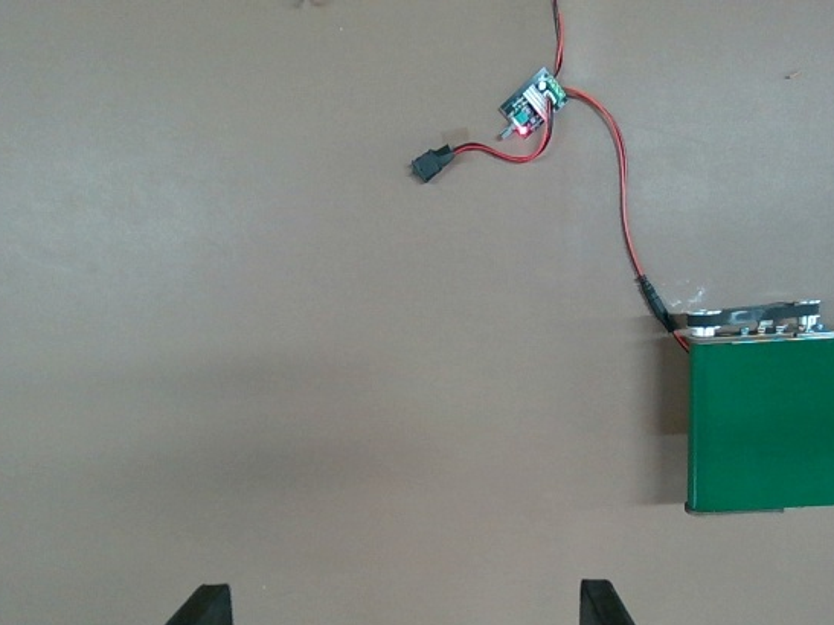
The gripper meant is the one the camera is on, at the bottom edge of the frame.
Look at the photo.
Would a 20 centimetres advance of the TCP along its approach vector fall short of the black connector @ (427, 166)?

Yes.

